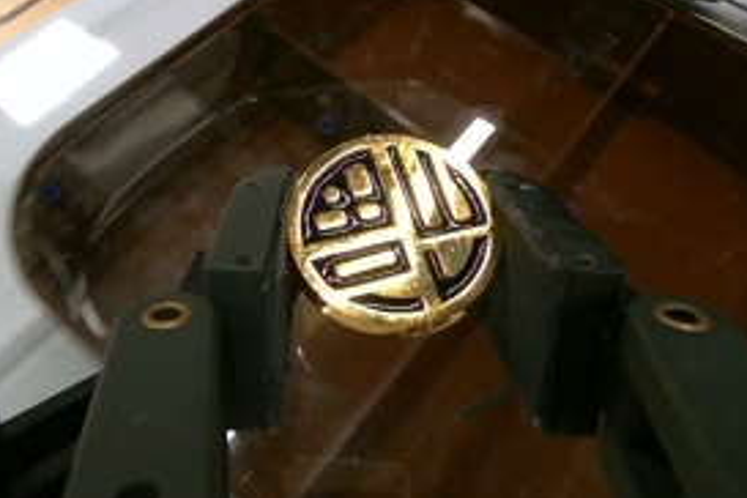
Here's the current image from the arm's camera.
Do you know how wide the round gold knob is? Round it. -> 1 inch
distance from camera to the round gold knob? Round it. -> 3 inches
